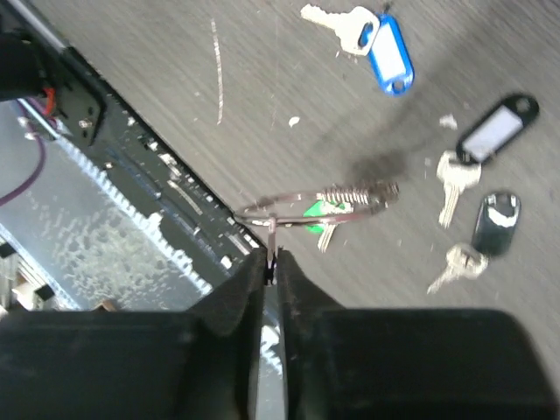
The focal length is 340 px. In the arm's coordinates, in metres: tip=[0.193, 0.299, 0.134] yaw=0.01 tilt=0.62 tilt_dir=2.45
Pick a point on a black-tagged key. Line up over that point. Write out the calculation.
Black-tagged key: at (493, 132)
Going straight down, the gripper lands at: (359, 164)
Gap right in the picture: about 0.078 m
Gap up in the picture: about 0.034 m
Picture right, in the arm's axes = (cos(yaw), sin(yaw)) = (cos(0.01), sin(0.01)) = (1.000, 0.010)
Picture up, in the arm's axes = (-sin(yaw), cos(yaw)) = (-0.010, 1.000)
Move = gap right * picture right + gap up * picture up = 0.078 * (1.000, 0.010) + 0.034 * (-0.010, 1.000) = (0.078, 0.035) m
Goal = tip + move = (0.193, 0.299) + (0.078, 0.035) = (0.271, 0.334) m
Length of the move = sqrt(0.078^2 + 0.035^2) = 0.085 m
Already lined up (within 0.02 m)? 0.085 >= 0.02, so no
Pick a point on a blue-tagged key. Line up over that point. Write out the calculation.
Blue-tagged key: at (386, 45)
Going straight down, the gripper lands at: (359, 164)
Gap right in the picture: about 0.010 m
Gap up in the picture: about 0.079 m
Picture right, in the arm's axes = (cos(yaw), sin(yaw)) = (cos(0.01), sin(0.01)) = (1.000, 0.010)
Picture up, in the arm's axes = (-sin(yaw), cos(yaw)) = (-0.010, 1.000)
Move = gap right * picture right + gap up * picture up = 0.010 * (1.000, 0.010) + 0.079 * (-0.010, 1.000) = (0.009, 0.079) m
Goal = tip + move = (0.193, 0.299) + (0.009, 0.079) = (0.202, 0.378) m
Length of the move = sqrt(0.009^2 + 0.079^2) = 0.080 m
Already lined up (within 0.02 m)? 0.080 >= 0.02, so no
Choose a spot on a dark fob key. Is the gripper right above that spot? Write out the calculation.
Dark fob key: at (495, 224)
Going straight down, the gripper lands at: (359, 164)
Gap right in the picture: about 0.095 m
Gap up in the picture: about -0.025 m
Picture right, in the arm's axes = (cos(yaw), sin(yaw)) = (cos(0.01), sin(0.01)) = (1.000, 0.010)
Picture up, in the arm's axes = (-sin(yaw), cos(yaw)) = (-0.010, 1.000)
Move = gap right * picture right + gap up * picture up = 0.095 * (1.000, 0.010) + (-0.025) * (-0.010, 1.000) = (0.095, -0.024) m
Goal = tip + move = (0.193, 0.299) + (0.095, -0.024) = (0.288, 0.275) m
Length of the move = sqrt(0.095^2 + (-0.024)^2) = 0.098 m
Lined up (within 0.02 m)? 0.098 >= 0.02, so no
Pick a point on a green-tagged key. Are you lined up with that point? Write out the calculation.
Green-tagged key: at (317, 211)
Going straight down, the gripper lands at: (359, 164)
Gap right in the picture: about -0.030 m
Gap up in the picture: about -0.047 m
Picture right, in the arm's axes = (cos(yaw), sin(yaw)) = (cos(0.01), sin(0.01)) = (1.000, 0.010)
Picture up, in the arm's axes = (-sin(yaw), cos(yaw)) = (-0.010, 1.000)
Move = gap right * picture right + gap up * picture up = -0.030 * (1.000, 0.010) + (-0.047) * (-0.010, 1.000) = (-0.030, -0.047) m
Goal = tip + move = (0.193, 0.299) + (-0.030, -0.047) = (0.163, 0.252) m
Length of the move = sqrt((-0.030)^2 + (-0.047)^2) = 0.056 m
Lined up (within 0.02 m)? 0.056 >= 0.02, so no
